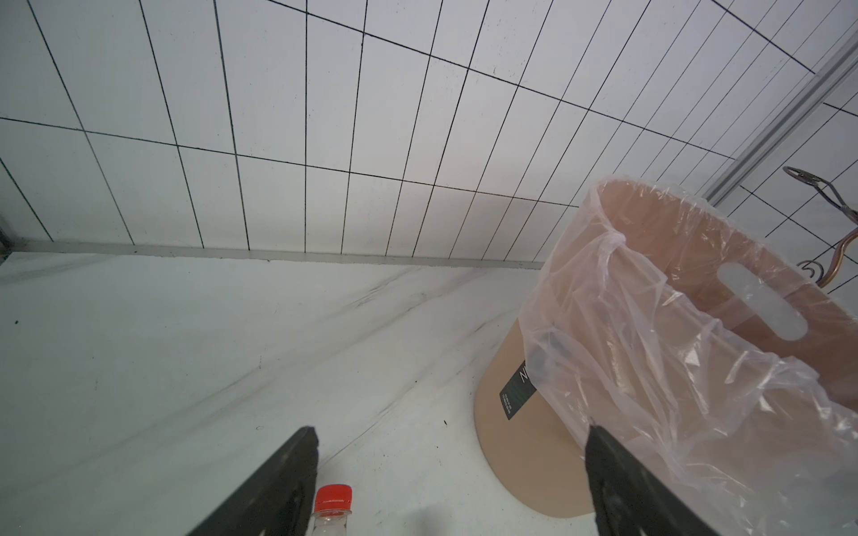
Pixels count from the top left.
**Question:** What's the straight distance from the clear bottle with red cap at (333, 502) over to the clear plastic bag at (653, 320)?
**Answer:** 267 mm

